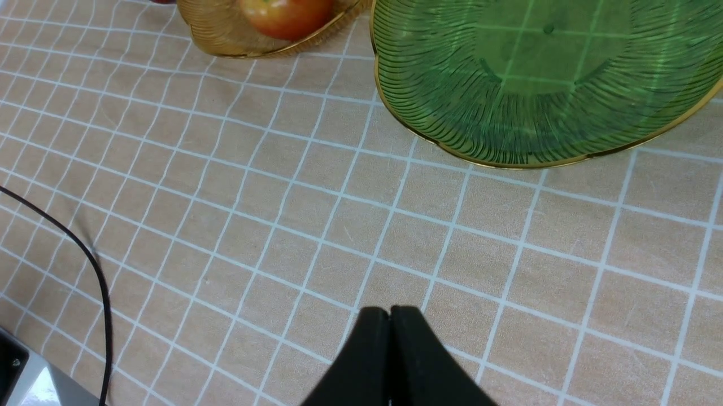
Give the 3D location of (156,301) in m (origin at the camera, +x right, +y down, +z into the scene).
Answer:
(-0.184, 0.076, 0.439)

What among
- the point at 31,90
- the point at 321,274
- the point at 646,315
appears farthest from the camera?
the point at 31,90

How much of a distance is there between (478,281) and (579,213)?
0.072 m

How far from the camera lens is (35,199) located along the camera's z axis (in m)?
0.557

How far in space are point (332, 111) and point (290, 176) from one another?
0.062 meters

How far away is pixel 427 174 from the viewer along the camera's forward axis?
1.168 feet

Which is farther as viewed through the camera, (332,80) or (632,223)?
(332,80)

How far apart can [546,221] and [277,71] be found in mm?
264

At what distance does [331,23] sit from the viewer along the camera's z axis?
42.2 centimetres

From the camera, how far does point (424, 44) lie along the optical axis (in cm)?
36.9

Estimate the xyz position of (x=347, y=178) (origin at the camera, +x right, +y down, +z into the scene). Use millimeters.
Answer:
(-19, -26, 386)

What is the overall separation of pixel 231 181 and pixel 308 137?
81mm

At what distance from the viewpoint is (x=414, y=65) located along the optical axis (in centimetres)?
36.4

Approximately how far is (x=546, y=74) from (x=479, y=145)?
0.216 feet

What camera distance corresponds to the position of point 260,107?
1.455 feet

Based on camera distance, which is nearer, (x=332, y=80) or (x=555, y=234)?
(x=555, y=234)

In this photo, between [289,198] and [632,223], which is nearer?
[632,223]

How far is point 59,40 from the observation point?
0.621 metres

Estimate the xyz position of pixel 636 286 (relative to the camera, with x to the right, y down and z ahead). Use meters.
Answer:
(0.144, 0.041, 0.282)

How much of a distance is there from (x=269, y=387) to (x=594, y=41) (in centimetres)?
32.1

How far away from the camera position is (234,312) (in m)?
0.400

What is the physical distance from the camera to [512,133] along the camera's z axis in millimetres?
328

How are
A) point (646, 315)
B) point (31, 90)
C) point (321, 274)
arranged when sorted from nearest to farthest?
1. point (646, 315)
2. point (321, 274)
3. point (31, 90)
